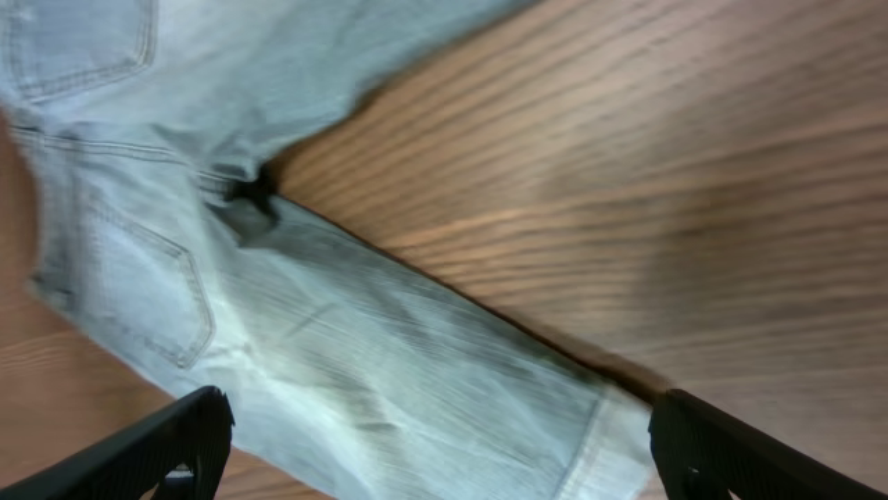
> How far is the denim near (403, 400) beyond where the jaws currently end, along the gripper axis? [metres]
0.156 metres
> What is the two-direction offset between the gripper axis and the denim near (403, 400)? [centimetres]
2.5 centimetres left, 14.4 centimetres down
